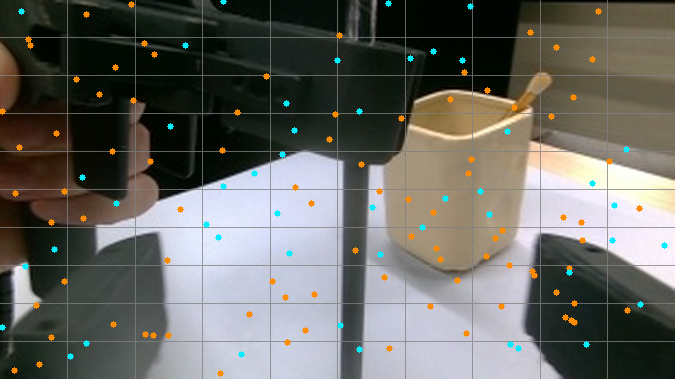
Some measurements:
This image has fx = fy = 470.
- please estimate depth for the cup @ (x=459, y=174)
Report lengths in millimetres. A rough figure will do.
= 297
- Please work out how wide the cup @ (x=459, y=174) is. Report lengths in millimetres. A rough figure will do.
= 100
